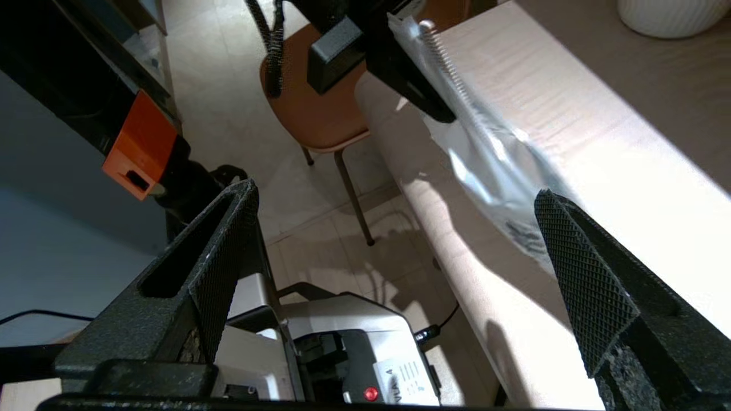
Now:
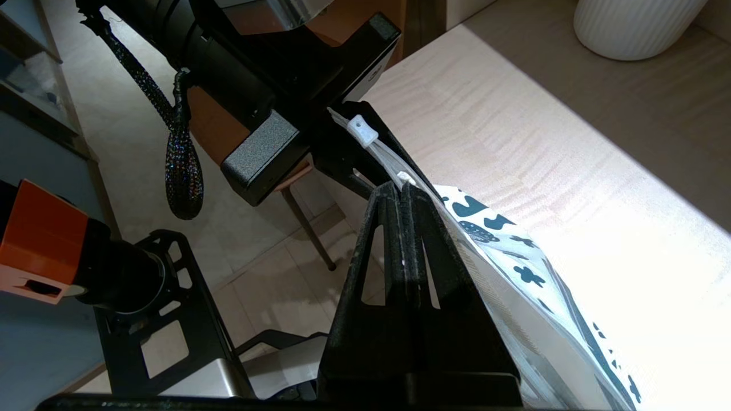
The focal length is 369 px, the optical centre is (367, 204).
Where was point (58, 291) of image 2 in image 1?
[147, 186]
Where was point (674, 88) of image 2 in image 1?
[706, 65]
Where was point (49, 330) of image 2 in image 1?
[125, 249]
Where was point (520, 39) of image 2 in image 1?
[564, 15]
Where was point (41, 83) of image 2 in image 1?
[149, 50]
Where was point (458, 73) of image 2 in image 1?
[501, 40]
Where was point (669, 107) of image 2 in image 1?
[696, 81]
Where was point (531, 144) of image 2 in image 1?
[554, 103]
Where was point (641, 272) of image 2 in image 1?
[632, 216]
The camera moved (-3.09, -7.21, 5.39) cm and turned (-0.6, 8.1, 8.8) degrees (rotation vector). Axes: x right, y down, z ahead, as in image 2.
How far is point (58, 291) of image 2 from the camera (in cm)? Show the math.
Same point in image 1: (147, 186)
Lens distortion: small
Without the rotation = (147, 186) rotated by (0.6, -8.1, -8.8) degrees = (69, 222)
Disparity in y = 222 - 291 = -69 px
Pixels from centre = 222 - 204 = 18 px
Depth = (focal length * move down - pixels from centre * move ahead) / disparity = (369 * (-7.21) - 18 * 5.39) / (-69) = (-2660.49 - 97.02) / (-69) = -2757.51 / (-69) = 40.0 cm
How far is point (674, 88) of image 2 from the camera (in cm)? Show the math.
Same point in image 1: (706, 65)
Lens distortion: small
Without the rotation = (706, 65) rotated by (0.6, -8.1, -8.8) degrees = (600, 34)
Disparity in x = 600 - 674 = -74 px
Pixels from centre = 600 - 367 = 233 px
Depth = (focal length * move right - pixels from centre * move ahead) / disparity = (369 * (-3.09) - 233 * 5.39) / (-74) = (-1140.21 - 1255.87) / (-74) = -2396.08 / (-74) = 32.4 cm
